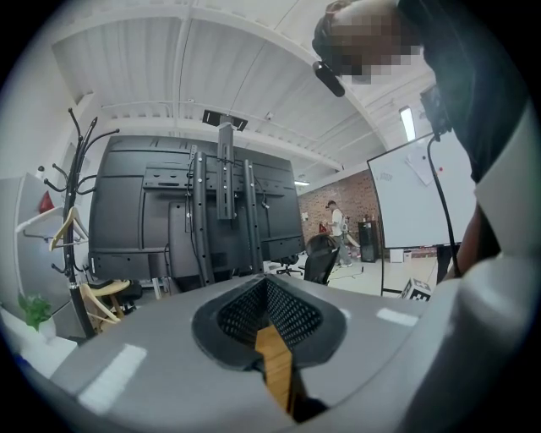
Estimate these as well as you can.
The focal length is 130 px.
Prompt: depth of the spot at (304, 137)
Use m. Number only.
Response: 2.457

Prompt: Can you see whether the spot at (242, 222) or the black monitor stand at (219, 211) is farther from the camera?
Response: spot at (242, 222)

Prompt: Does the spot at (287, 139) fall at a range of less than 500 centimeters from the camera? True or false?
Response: true

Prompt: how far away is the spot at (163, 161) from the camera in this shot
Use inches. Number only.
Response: 18.4

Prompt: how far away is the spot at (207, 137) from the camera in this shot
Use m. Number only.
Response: 1.969

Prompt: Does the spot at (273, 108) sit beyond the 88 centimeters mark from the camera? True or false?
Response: true

